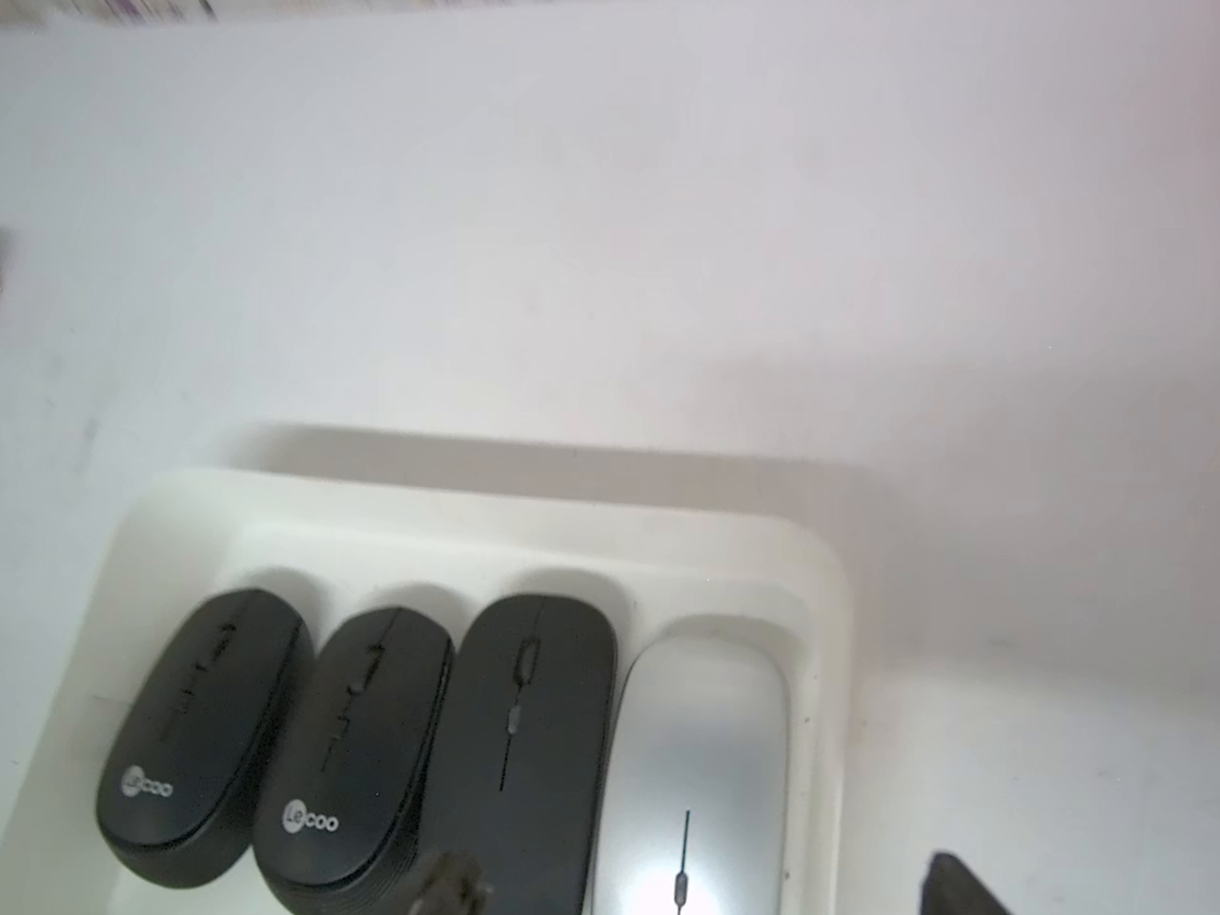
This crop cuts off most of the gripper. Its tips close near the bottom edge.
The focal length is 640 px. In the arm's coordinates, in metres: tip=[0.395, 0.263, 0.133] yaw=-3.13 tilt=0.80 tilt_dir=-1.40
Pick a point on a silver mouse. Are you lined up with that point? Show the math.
Silver mouse: at (691, 843)
Where the gripper would land if lowered straight down: (739, 817)
Error right in the picture ~ -0.014 m
Error up in the picture ~ -0.007 m
Picture right, in the arm's axes = (cos(yaw), sin(yaw)) = (cos(-3.13), sin(-3.13)) = (-1.000, -0.012)
Picture up, in the arm's axes = (-sin(yaw), cos(yaw)) = (0.012, -1.000)
Move = error right * picture right + error up * picture up = -0.014 * (-1.000, -0.012) + (-0.007) * (0.012, -1.000) = (0.014, 0.007) m
Target = tip + move = (0.395, 0.263) + (0.014, 0.007) = (0.409, 0.270) m
Distance to move = sqrt(0.014**2 + 0.007**2) = 0.016 m
Lined up (within 0.02 m)? 0.016 < 0.02, so yes
